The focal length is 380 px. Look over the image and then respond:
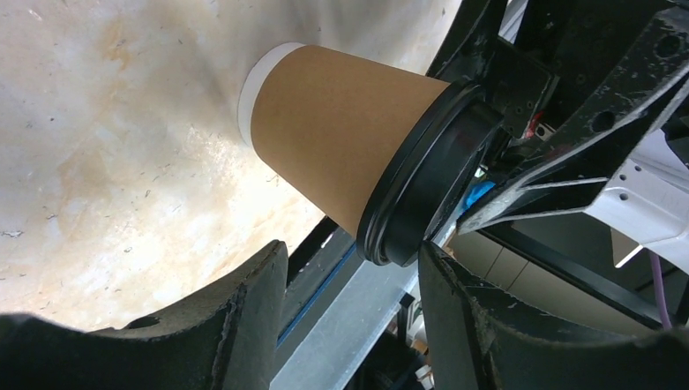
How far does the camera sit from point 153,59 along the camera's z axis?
138 millimetres

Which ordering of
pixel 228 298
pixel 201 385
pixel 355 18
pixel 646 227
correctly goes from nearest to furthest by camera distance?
pixel 201 385 → pixel 228 298 → pixel 355 18 → pixel 646 227

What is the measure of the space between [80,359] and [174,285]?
0.183 metres

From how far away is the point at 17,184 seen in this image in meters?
0.122

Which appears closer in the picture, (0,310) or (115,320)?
(0,310)

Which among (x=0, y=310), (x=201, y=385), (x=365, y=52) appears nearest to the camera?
(x=201, y=385)

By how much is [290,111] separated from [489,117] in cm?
7.8

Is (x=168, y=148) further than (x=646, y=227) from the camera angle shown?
No

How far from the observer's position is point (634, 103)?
5.91 inches

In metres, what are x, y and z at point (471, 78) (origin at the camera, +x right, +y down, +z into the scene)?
(0.077, -0.070, 0.229)

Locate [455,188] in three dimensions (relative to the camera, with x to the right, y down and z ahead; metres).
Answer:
(0.042, -0.002, 0.142)

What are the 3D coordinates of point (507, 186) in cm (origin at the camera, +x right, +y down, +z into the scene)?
(7.8, -0.4, 17.9)

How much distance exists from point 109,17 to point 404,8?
19.7 cm

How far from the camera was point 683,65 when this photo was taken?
0.138 meters

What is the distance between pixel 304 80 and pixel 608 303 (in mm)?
4703

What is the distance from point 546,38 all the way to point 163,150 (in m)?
0.206

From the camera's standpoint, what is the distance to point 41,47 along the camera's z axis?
0.363ft

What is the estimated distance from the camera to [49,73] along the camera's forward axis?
0.378 ft

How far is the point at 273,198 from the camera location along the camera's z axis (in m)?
0.247

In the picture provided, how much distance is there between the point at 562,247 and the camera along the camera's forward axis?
13.223 ft

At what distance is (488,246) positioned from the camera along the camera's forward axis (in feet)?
14.029

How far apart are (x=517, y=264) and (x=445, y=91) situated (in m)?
4.569
